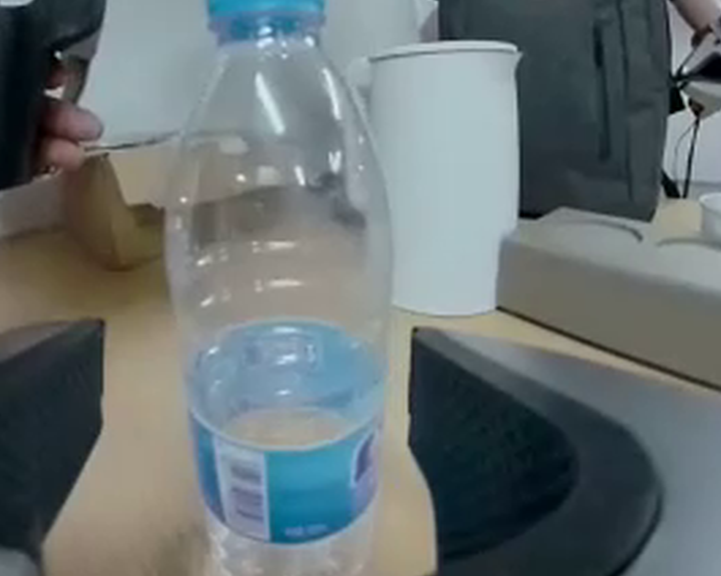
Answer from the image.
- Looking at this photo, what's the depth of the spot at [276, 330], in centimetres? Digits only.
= 9.9
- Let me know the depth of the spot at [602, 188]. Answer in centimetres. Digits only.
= 53.0
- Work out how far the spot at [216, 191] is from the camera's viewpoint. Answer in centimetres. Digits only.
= 9.0
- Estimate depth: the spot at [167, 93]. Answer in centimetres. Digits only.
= 59.0
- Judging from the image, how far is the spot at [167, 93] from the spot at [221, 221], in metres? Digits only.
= 0.653
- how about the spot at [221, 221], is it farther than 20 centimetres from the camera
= no
